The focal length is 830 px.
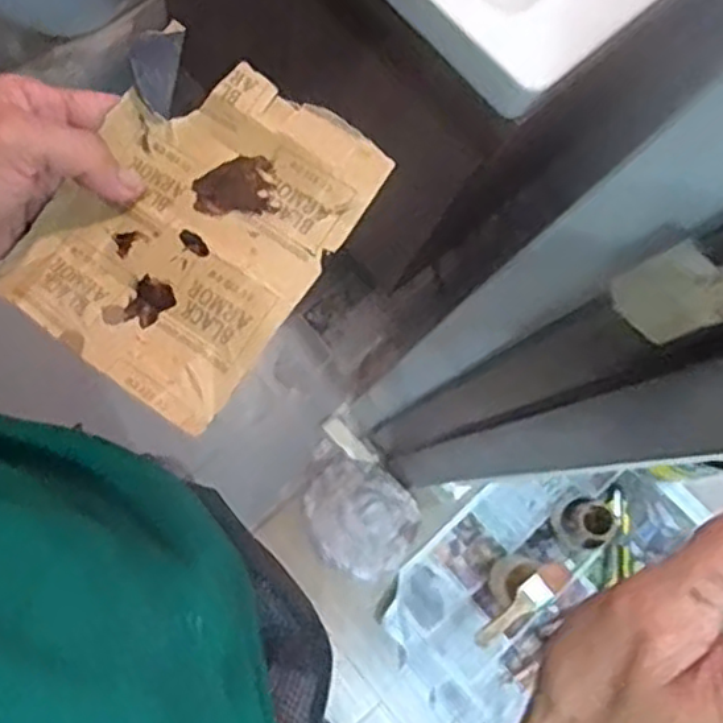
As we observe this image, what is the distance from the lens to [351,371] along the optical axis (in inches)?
58.29

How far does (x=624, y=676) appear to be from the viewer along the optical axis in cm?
27.8

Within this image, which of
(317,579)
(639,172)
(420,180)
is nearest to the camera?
(639,172)

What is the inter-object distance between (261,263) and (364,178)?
5.3 centimetres

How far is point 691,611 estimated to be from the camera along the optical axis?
0.271 m

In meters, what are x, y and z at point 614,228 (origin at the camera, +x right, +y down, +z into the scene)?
(0.139, -0.079, 0.499)

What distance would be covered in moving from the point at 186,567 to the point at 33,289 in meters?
0.196

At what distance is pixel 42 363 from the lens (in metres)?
1.320

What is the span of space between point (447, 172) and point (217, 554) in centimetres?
52.5

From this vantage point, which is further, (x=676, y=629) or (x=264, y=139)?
(x=264, y=139)

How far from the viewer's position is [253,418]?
4.760 ft

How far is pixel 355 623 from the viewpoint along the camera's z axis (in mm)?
1380

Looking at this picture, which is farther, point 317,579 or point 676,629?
point 317,579

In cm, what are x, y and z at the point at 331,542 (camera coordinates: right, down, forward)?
(-5.7, 27.9, 137.0)

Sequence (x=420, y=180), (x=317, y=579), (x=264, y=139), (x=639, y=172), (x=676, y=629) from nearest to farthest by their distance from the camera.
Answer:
(x=676, y=629)
(x=264, y=139)
(x=639, y=172)
(x=420, y=180)
(x=317, y=579)

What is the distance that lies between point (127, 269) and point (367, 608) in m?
1.136

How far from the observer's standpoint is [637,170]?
1.491 feet

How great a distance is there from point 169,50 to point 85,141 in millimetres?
55

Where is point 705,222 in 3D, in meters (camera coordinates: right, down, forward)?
(0.164, -0.071, 0.438)

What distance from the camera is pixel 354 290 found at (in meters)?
1.506

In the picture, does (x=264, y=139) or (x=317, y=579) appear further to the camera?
(x=317, y=579)

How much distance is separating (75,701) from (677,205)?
0.364 m

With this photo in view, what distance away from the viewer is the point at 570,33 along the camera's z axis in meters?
0.700
